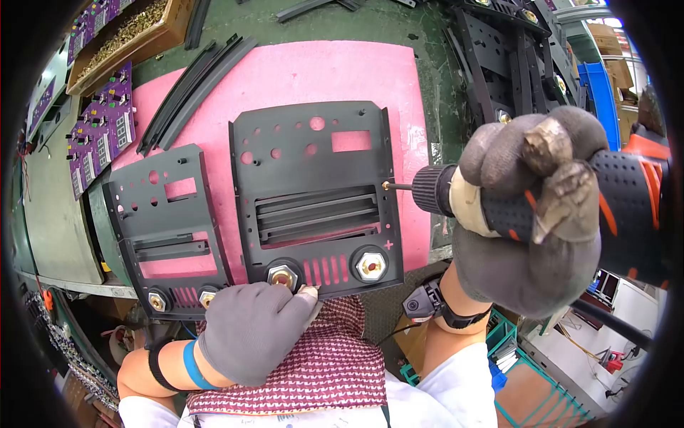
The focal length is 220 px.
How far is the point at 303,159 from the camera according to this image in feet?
0.669

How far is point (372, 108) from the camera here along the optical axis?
205mm

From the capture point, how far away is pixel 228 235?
0.685ft

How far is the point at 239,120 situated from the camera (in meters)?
0.182

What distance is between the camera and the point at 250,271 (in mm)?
194

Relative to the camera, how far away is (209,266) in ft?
0.684

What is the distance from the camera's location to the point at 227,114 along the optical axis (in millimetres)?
180

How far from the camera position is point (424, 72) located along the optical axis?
8.32 inches
